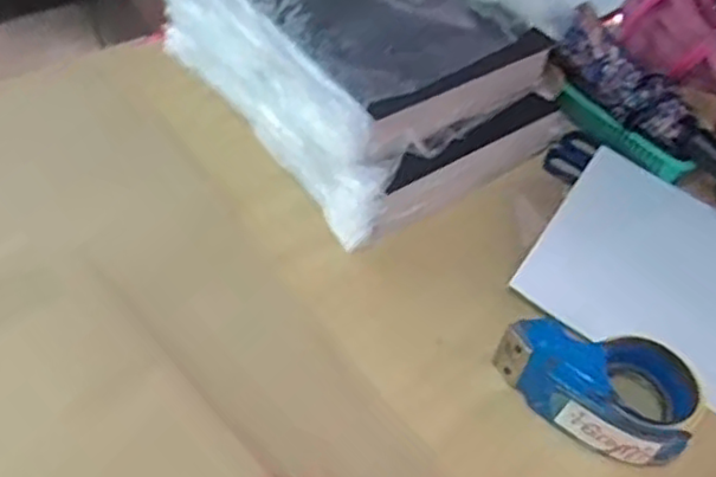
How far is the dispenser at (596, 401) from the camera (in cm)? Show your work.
Edges: (495, 351), (695, 422)
Real size: about 18.1 cm
Size in pixels = sqrt((695 - 495)^2 + (422 - 351)^2) = 212 px
Focal length: about 760 px
Depth = focal length * real size / size in pixels = 760 * 18.1 / 212 = 64.9 cm
